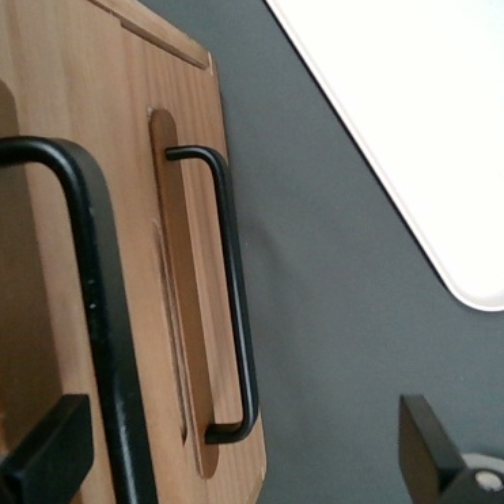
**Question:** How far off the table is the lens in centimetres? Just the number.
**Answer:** 40.6

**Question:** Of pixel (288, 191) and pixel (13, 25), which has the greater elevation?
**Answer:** pixel (13, 25)

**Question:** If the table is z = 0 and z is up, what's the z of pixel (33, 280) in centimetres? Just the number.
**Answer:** 27.0

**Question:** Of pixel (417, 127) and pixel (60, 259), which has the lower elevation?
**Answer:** pixel (417, 127)

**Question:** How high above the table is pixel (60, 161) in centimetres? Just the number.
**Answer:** 28.2

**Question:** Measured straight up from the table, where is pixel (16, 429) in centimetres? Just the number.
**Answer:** 28.9

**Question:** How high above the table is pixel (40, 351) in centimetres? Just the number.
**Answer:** 27.2

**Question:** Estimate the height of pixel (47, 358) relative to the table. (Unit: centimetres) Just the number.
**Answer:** 27.0

